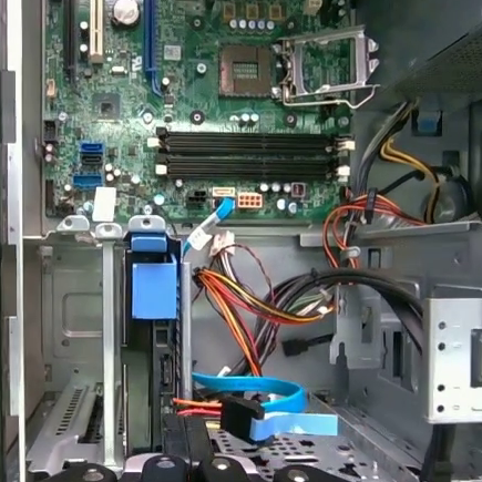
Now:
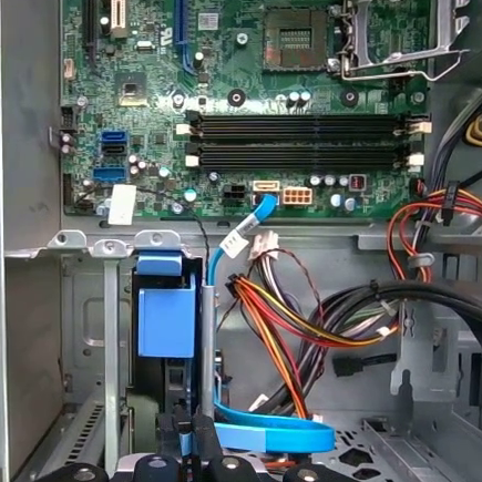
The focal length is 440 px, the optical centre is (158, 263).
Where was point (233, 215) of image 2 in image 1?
[196, 217]
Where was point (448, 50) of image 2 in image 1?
[364, 84]
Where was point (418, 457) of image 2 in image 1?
[354, 418]
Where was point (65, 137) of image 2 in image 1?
[49, 147]
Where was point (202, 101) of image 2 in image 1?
[168, 119]
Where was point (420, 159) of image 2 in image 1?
[347, 170]
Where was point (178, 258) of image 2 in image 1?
[164, 238]
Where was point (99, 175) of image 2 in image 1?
[78, 181]
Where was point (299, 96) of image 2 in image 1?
[249, 118]
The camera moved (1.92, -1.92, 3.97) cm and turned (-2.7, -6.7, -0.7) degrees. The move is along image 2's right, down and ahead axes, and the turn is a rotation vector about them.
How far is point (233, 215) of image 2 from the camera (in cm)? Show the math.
Same point in image 1: (196, 217)
Lens distortion: small
With the camera's turn undone = (196, 217) rotated by (2.7, 6.7, 0.7) degrees = (250, 196)
Disparity in y = 196 − 215 = -19 px
Pixels from centre = 196 − 263 = -67 px
Depth = (focal length × move down − pixels from centre × move ahead) / disparity = (440 × (-1.92) − (-67) × 3.97) / (-19) = (-844.8 − (-265.99)) / (-19) = -578.81 / (-19) = 30.5 cm
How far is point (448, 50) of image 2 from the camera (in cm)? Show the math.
Same point in image 1: (364, 84)
Lens distortion: small
With the camera's turn undone = (364, 84) rotated by (2.7, 6.7, 0.7) degrees = (439, 49)
Disparity in x = 439 − 448 = -9 px, too small to triangulate
Depth ≈ 26.3 cm
